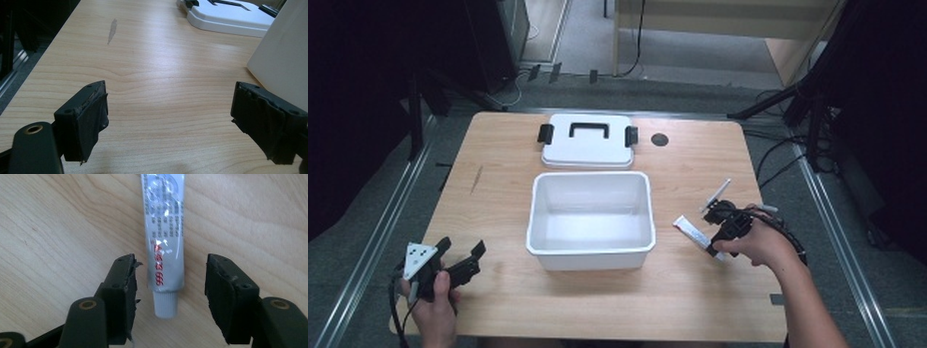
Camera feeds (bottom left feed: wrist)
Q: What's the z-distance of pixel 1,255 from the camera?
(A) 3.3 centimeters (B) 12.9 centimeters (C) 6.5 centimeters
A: B
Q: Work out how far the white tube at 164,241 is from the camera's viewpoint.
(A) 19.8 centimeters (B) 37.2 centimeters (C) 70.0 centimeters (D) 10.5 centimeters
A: D
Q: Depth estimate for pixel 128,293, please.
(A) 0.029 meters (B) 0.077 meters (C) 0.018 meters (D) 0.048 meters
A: B
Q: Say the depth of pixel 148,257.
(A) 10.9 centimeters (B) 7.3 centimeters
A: A
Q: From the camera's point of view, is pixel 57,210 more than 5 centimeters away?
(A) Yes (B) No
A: A
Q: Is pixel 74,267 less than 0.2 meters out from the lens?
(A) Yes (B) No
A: A
